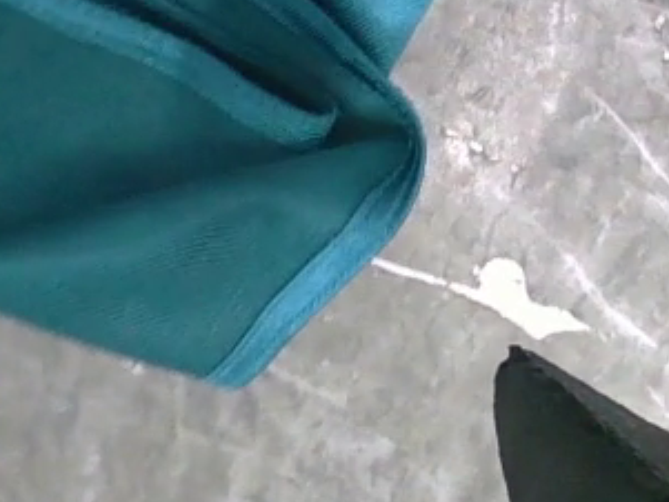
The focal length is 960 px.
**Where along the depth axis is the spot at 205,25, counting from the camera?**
About 0.195 meters.

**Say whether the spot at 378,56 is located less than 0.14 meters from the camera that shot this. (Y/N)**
N.

